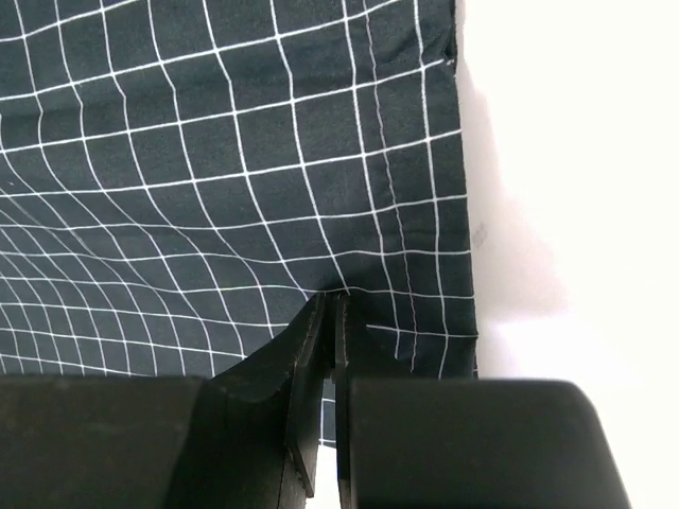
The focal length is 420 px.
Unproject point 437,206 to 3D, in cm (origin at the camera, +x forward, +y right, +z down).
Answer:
(11.7, 2.5, -1.3)

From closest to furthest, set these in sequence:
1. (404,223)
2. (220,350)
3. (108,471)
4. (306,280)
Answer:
(108,471), (404,223), (306,280), (220,350)

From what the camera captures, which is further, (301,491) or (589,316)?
(589,316)

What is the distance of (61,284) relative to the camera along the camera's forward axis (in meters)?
0.192

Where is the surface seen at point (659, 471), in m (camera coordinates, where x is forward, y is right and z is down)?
(0.139, 0.105, 0.074)

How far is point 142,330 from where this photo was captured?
0.609 feet

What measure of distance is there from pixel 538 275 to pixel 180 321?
140 millimetres

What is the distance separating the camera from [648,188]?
10.0 cm

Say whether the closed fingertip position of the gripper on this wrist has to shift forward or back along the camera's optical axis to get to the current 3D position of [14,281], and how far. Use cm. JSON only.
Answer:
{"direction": "forward", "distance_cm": 5.0}

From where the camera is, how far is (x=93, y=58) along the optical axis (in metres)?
0.128

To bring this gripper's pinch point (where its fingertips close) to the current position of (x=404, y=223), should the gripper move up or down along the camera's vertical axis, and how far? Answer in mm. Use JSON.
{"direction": "up", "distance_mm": 27}

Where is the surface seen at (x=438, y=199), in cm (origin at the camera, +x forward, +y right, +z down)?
(11.6, 2.5, -1.4)

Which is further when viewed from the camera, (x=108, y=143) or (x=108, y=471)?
(x=108, y=143)

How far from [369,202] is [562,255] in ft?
0.183

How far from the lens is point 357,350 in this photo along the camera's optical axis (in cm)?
9.3

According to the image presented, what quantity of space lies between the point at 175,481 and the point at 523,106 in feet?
0.339

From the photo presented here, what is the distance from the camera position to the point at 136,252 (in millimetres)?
162

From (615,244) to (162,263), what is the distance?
0.152 metres

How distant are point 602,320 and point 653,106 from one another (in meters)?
0.060

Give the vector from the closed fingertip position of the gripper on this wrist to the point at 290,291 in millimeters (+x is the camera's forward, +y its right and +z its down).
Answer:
(3, -16, -5)

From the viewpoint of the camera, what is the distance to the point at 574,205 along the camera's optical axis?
0.107 m

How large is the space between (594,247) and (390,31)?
0.254ft

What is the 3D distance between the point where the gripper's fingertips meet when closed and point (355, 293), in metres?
0.011

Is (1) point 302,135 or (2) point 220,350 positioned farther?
(2) point 220,350

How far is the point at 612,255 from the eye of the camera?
0.110 metres

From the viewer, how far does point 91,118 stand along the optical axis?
13.5 centimetres

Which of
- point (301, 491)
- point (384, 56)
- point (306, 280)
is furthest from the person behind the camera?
point (306, 280)
